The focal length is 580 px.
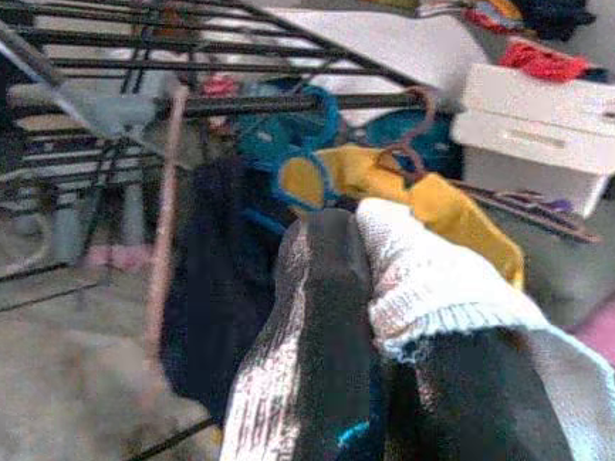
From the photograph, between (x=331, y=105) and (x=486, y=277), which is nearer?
(x=486, y=277)

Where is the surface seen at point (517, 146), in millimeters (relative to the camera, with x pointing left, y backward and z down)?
(-413, -1107, -164)

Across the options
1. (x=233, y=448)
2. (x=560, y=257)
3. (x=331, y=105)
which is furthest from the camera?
(x=560, y=257)

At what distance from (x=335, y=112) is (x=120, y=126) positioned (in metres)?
0.316

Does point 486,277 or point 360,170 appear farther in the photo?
point 360,170

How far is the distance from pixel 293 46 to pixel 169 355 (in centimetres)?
51.5

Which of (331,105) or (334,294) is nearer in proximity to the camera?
(334,294)

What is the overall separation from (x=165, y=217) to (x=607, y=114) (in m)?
0.841

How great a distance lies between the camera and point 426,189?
0.839 m

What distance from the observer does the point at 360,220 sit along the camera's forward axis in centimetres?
9.5

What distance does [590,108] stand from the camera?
103.4cm

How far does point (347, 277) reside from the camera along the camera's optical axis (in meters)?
0.070

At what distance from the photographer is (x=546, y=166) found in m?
1.104

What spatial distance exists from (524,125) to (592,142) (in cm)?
12.7

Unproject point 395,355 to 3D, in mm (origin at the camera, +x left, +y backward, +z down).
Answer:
(-10, -65, 14)

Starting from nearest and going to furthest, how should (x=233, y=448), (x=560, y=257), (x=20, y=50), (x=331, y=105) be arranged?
(x=233, y=448)
(x=20, y=50)
(x=331, y=105)
(x=560, y=257)

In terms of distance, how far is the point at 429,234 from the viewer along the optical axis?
85mm

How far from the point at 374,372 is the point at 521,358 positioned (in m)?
0.018

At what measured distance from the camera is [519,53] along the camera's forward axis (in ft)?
3.678

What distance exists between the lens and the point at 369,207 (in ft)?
0.318

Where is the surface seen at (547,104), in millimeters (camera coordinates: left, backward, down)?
(-457, -1068, -241)

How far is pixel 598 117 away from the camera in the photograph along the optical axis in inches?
40.53

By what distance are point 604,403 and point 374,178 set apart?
79.5 centimetres
